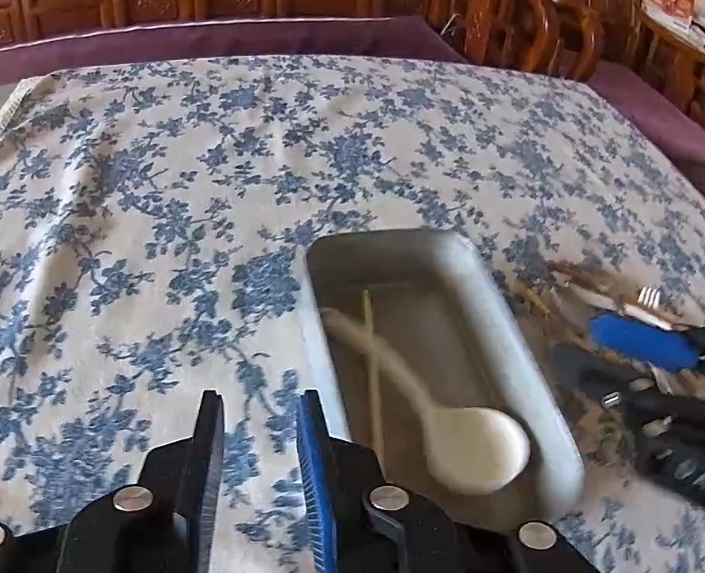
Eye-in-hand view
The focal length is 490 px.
the point at column 236, row 474 → the point at column 447, row 139 length (m): 0.439
the point at column 277, row 115 / the point at column 259, row 458 distance (m): 0.400
farther object (the point at column 236, row 474 | the point at column 447, row 139): point at column 447, row 139
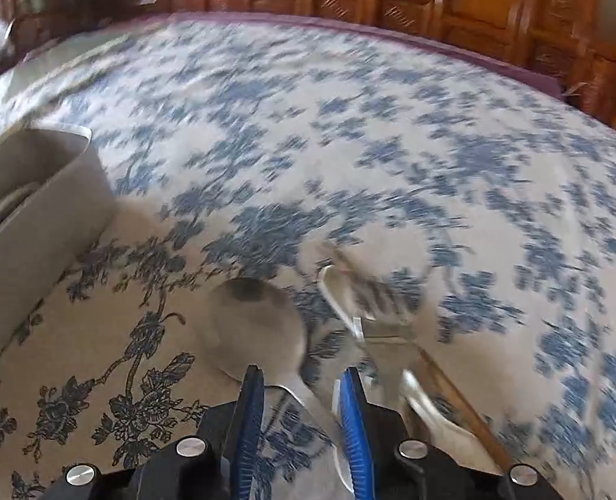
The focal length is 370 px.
the point at column 612, row 344 → the point at column 380, row 153 length (m): 0.205
the point at column 208, row 88 / the point at column 9, row 422 distance (m): 0.341
farther object (the point at column 9, row 422 | the point at column 208, row 88): point at column 208, row 88
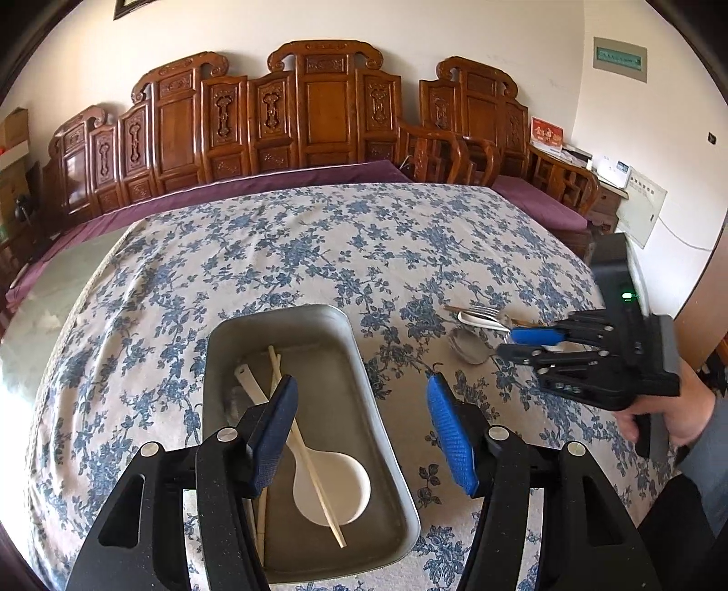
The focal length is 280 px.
the point at column 370, row 519 → the point at column 246, row 401 length (m): 0.145
the point at column 371, row 453 / the point at column 346, row 514 distance (m): 0.064
farther object (the point at column 346, row 514 | the point at column 374, row 98): point at column 374, row 98
